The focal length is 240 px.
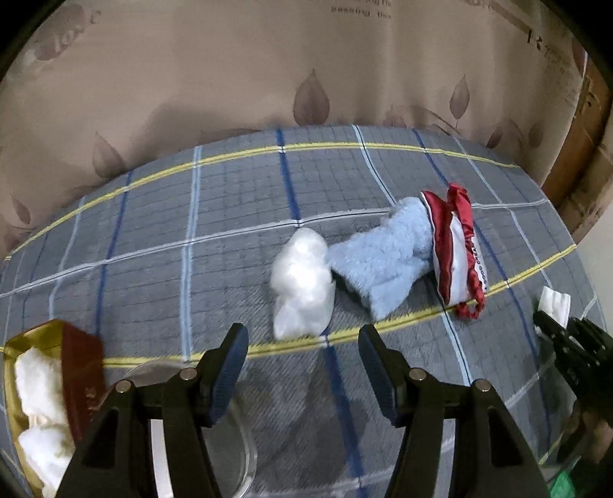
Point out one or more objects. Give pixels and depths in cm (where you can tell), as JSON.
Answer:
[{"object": "plaid tabletop", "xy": [153, 230], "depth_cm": 20.4}, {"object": "gold tray", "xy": [15, 346]}, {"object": "round shiny metal lid", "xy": [230, 451], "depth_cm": 10.6}, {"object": "folded white cloth", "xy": [555, 300]}]

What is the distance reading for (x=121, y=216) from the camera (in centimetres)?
21.4

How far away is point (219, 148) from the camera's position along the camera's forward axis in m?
0.249

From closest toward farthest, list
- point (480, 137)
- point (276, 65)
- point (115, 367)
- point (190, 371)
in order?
point (190, 371) < point (115, 367) < point (276, 65) < point (480, 137)

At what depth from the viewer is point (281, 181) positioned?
0.237 meters

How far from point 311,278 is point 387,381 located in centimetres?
8.1

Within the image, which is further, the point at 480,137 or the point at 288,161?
the point at 480,137

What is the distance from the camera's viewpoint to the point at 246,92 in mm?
217

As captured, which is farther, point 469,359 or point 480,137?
point 480,137

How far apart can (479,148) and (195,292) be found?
1.720ft

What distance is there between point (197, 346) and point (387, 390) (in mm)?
134

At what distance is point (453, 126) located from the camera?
30.3 cm

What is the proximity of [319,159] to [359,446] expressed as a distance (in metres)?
0.276

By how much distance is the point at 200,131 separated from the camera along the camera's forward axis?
24.0cm

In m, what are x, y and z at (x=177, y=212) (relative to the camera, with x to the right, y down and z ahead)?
(-0.130, -0.053, 0.216)

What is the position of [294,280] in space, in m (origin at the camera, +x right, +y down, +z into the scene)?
(-0.005, 0.010, 0.141)

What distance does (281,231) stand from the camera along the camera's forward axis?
20.4 centimetres

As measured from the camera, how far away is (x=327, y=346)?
0.505ft
